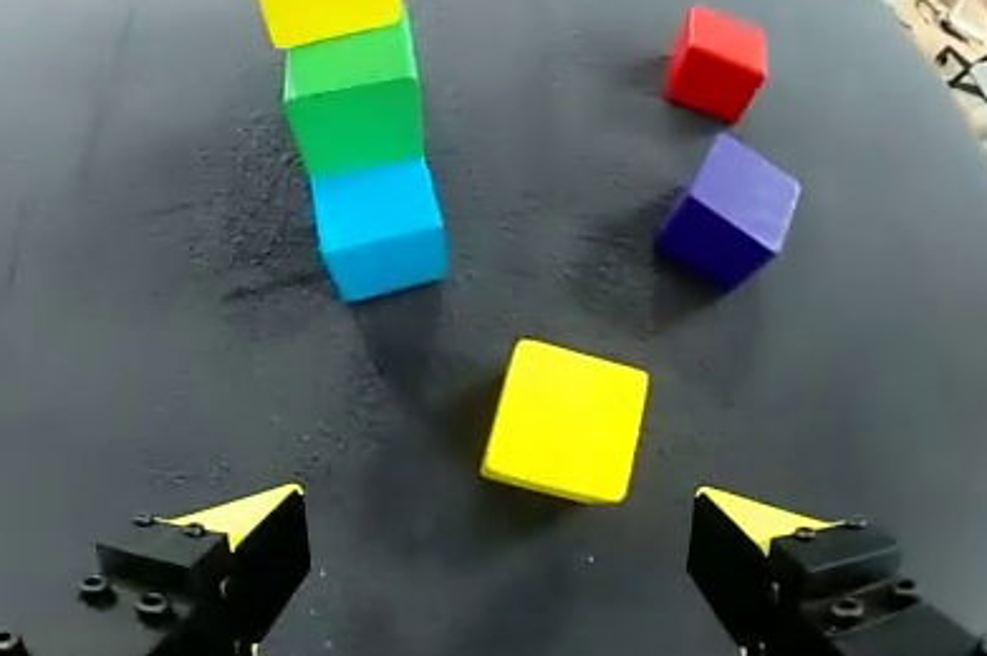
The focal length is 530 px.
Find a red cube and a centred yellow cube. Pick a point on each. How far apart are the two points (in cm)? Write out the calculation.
Red cube: at (720, 51), depth ≈ 16.2 cm
Centred yellow cube: at (564, 440), depth ≈ 11.0 cm
Offset in the image plane ≈ 13.5 cm
Depth offset = 16.2 − 11.0 = 5.2 cm
Straight-line distance = √(offset in the image plane² + depth offset²) = √(13.5² + 5.2²) = 14.5 cm
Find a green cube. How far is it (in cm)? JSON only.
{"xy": [352, 94], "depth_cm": 10.6}
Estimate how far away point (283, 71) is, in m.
0.182
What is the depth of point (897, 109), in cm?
20.9
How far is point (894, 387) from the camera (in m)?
0.152
